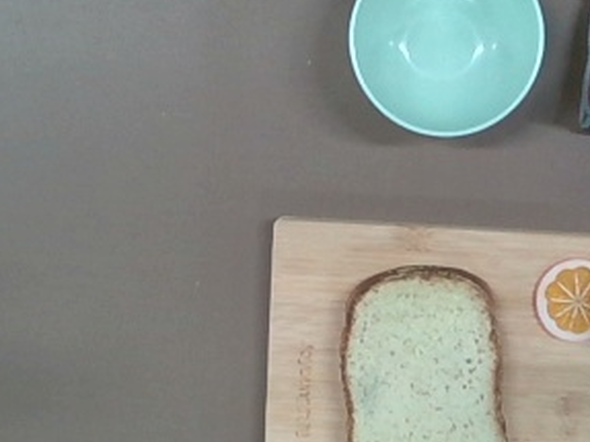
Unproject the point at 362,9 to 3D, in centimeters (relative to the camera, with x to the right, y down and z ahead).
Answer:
(4.3, -13.2, 49.3)

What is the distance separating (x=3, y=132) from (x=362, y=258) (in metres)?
0.265

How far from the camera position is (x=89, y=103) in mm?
565

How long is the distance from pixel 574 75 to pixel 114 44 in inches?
12.46

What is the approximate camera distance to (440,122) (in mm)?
503

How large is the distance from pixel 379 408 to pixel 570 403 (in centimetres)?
13.5

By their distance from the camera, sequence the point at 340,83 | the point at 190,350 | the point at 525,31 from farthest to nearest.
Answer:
1. the point at 190,350
2. the point at 340,83
3. the point at 525,31

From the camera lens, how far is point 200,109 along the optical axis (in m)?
0.558

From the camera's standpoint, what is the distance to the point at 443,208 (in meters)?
0.550

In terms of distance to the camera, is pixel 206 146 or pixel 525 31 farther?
pixel 206 146

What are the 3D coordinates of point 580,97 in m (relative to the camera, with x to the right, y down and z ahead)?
(0.196, -0.085, 0.528)

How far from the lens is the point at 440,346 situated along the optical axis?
21.57 inches

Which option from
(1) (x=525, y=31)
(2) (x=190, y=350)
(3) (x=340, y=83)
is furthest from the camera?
(2) (x=190, y=350)

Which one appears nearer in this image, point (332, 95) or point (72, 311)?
point (332, 95)

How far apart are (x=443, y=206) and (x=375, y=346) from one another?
0.108m

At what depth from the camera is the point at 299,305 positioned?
0.557 m

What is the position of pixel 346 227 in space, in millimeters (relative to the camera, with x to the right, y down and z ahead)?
(36, 4, 546)

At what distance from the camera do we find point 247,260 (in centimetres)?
57.0

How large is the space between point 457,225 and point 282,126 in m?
0.139

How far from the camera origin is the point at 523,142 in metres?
0.537

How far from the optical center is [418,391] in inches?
21.89

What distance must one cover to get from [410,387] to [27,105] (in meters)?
0.331

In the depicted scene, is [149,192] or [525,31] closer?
[525,31]
